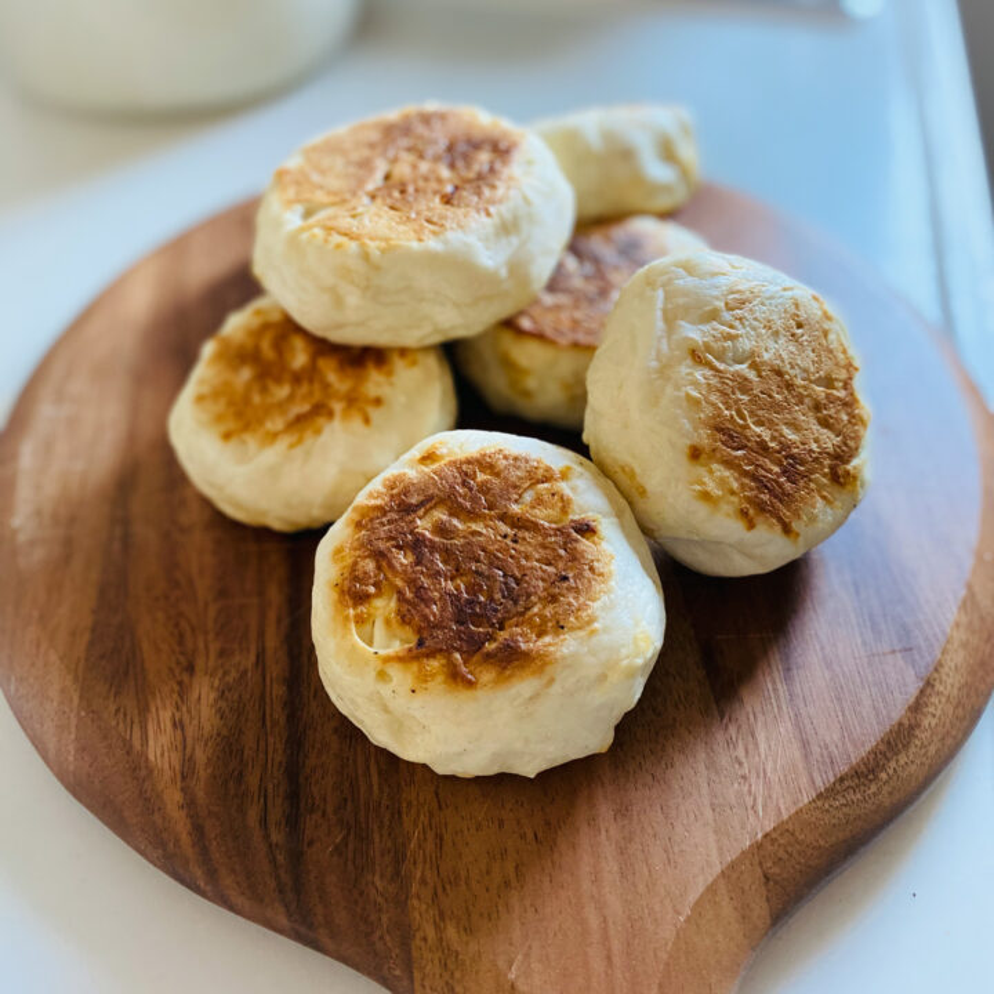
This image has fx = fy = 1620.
The width across the round bread roll at (486,608) works out to 83 mm.
The camera is separated from the round bread roll at (486,608) by 384 mm.
